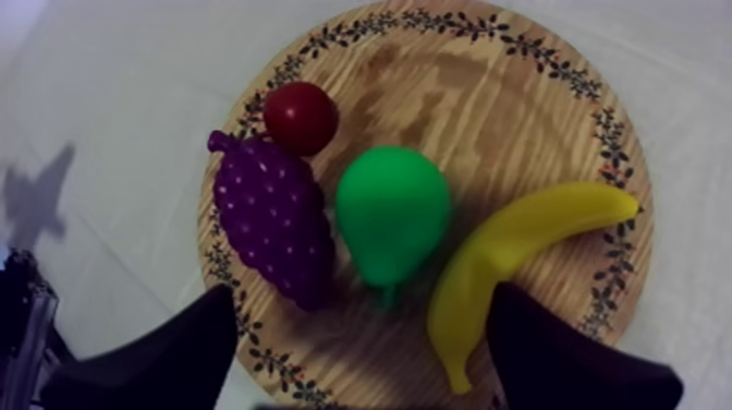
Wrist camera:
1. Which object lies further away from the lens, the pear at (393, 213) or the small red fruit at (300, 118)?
The small red fruit.
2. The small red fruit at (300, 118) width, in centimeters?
5.2 cm.
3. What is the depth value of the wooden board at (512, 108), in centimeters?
27.5 cm.
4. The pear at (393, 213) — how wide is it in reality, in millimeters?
68 mm.
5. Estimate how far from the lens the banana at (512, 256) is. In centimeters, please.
23.3 cm.
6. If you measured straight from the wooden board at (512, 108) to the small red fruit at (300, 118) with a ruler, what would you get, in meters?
0.143 m.
